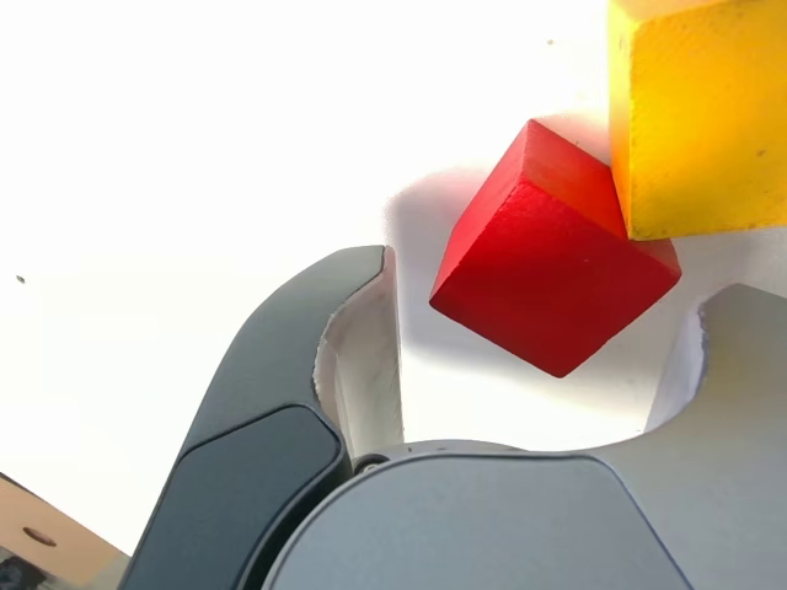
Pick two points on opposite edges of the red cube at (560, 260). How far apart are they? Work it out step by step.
Physical size ≈ 4.5 cm
Edge pixels: (501, 346), (613, 185)
Apparent size = √((613 - 501)² + (346 - 185)²) = 196 px
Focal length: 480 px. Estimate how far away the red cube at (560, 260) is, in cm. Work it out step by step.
Distance from the camera = focal length · physical size / apparent size = 480 · 4.5 / 196 = 11.0 cm
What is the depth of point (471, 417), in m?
0.197
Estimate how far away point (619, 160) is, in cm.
10.3
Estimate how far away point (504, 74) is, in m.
0.119
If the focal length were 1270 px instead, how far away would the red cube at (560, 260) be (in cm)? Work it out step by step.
Distance from the camera = focal length · physical size / apparent size = 1270 · 4.5 / 196 = 29.2 cm
